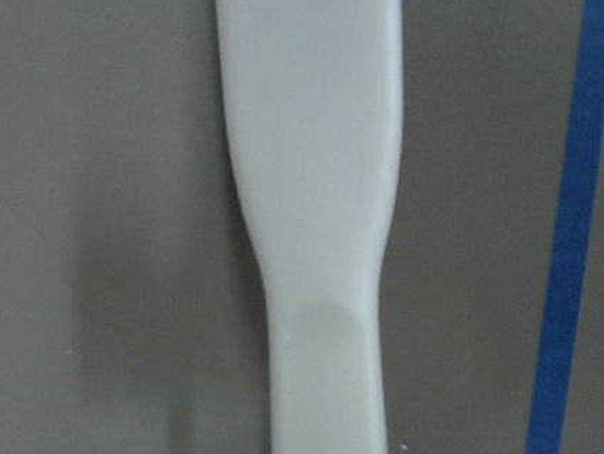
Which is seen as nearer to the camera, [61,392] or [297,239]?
[297,239]

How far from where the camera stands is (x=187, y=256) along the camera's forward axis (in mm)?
191

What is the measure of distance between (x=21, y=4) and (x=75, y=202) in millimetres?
59

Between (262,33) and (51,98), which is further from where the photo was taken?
(51,98)

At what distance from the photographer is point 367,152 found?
0.168 meters

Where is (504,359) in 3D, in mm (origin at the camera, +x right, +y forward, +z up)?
(59, 195, -39)

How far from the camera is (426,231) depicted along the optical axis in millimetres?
191

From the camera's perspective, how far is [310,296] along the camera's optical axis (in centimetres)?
16.1

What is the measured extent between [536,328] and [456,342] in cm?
2.3

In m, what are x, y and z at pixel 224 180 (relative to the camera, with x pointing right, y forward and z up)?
(-0.023, 0.189, 0.014)

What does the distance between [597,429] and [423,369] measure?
0.176 ft

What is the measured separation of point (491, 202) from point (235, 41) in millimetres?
85

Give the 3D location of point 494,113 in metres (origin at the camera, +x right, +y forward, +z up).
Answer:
(0.054, 0.189, 0.032)

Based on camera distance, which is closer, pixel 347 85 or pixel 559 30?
pixel 347 85

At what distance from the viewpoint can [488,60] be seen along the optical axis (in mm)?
188

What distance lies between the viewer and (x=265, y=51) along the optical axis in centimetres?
16.6

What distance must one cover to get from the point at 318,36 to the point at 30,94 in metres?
0.087

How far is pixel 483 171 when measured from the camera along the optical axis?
190 mm

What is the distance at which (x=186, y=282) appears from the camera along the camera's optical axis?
0.192 metres

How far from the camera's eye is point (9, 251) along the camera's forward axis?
191mm

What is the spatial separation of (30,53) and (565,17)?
0.152 m
